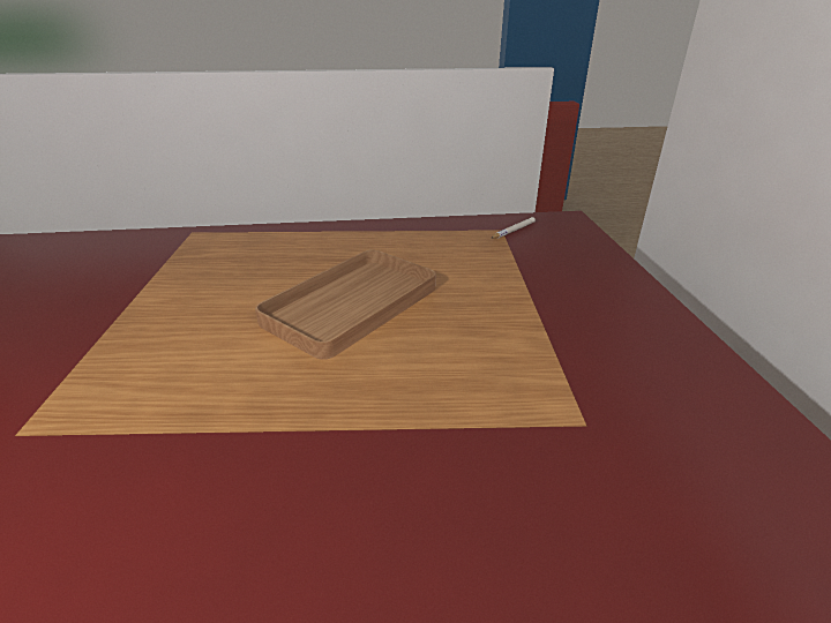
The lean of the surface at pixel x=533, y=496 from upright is 90 deg.
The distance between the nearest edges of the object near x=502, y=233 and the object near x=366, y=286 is 0.16 m.
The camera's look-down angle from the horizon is 32 deg.
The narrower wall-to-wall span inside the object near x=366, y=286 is 0.11 m.
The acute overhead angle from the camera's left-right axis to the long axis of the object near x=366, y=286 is 52 deg.
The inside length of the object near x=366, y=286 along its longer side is 0.19 m.
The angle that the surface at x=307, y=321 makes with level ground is 0 deg.
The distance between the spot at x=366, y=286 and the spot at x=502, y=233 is 0.24 m.
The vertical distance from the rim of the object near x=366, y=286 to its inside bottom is 0.02 m.
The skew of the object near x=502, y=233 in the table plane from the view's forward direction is 46 deg.
